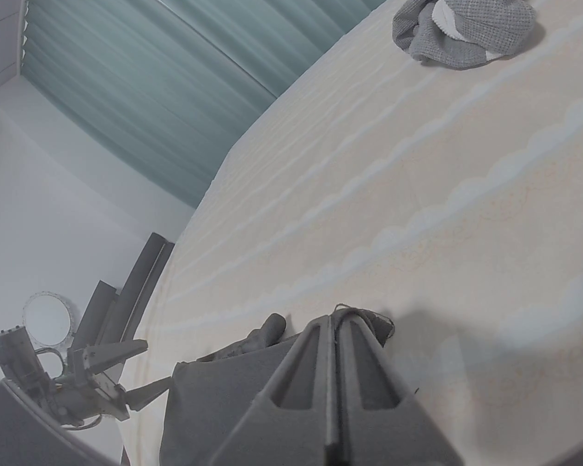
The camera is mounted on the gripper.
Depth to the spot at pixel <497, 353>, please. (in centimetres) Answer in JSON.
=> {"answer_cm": 7.1}
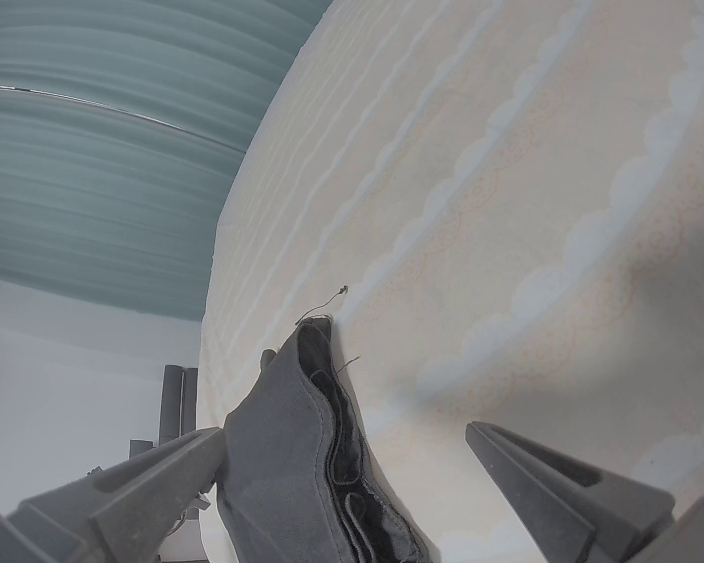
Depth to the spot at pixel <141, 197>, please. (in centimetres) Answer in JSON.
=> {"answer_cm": 131.3}
